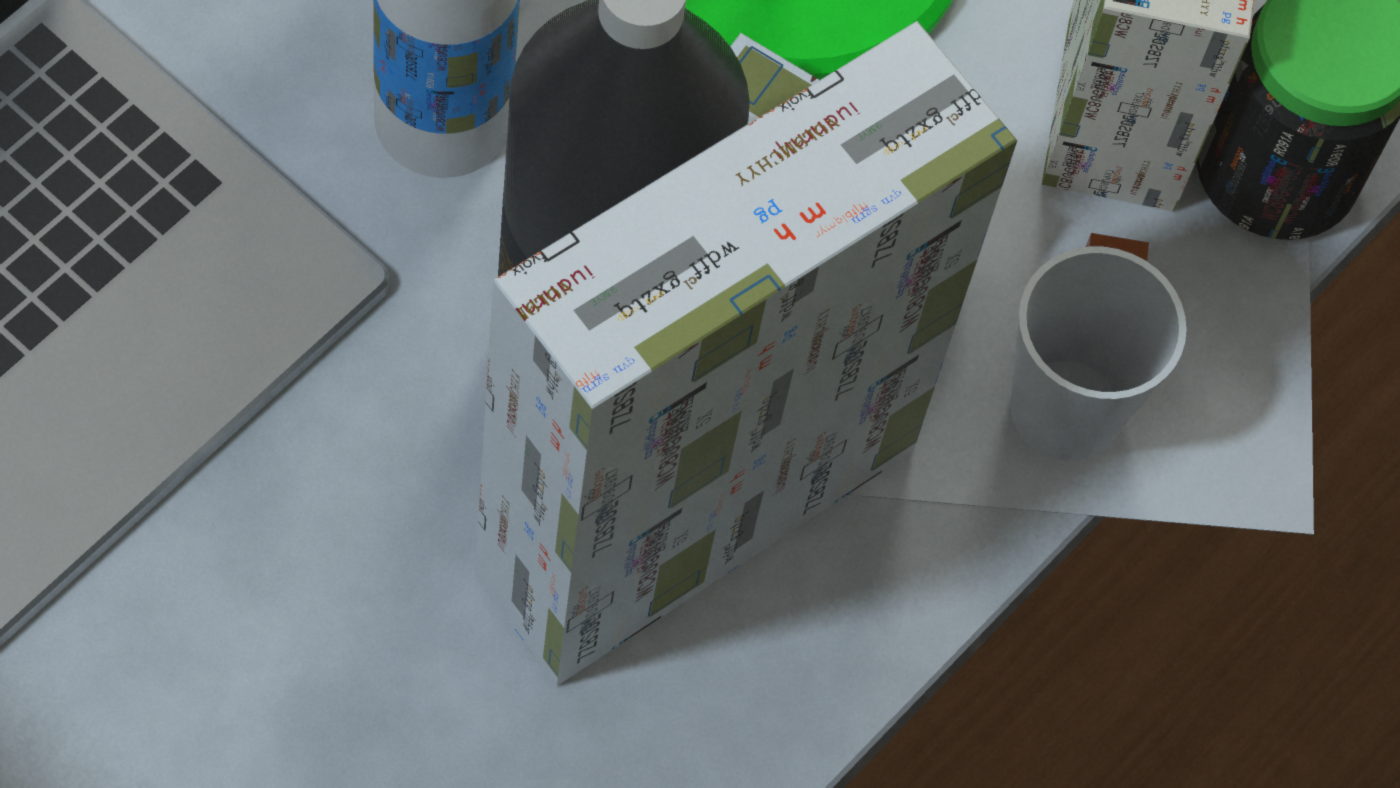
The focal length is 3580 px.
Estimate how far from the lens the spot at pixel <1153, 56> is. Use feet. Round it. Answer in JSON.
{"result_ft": 5}
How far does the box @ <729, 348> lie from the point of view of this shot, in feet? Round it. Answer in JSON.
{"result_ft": 4}
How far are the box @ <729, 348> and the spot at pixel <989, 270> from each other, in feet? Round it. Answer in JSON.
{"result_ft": 1}
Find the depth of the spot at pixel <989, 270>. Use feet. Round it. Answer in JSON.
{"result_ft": 5}
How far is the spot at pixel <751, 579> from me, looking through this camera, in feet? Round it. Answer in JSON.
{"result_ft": 5}
